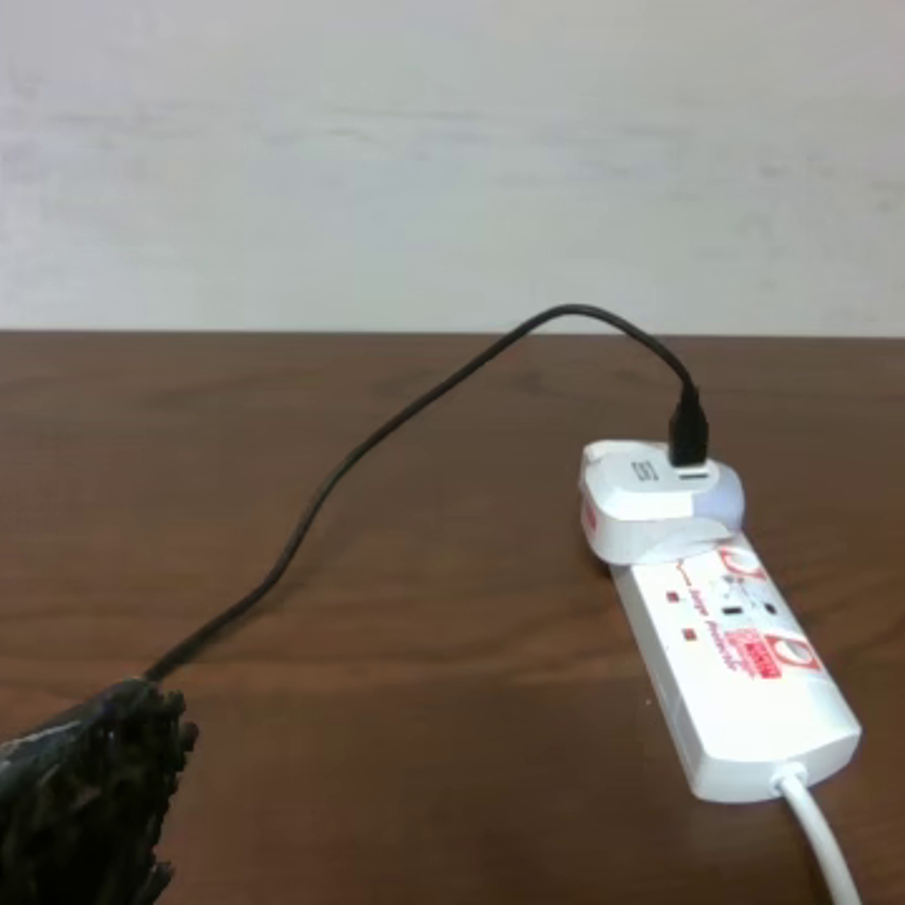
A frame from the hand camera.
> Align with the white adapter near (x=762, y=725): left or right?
Easy: right.
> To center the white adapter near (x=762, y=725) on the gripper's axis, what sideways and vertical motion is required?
You'd move 2.8 in to the right and 5.4 in down.
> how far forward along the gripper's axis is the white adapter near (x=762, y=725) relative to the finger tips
I'd say 5.9 in.
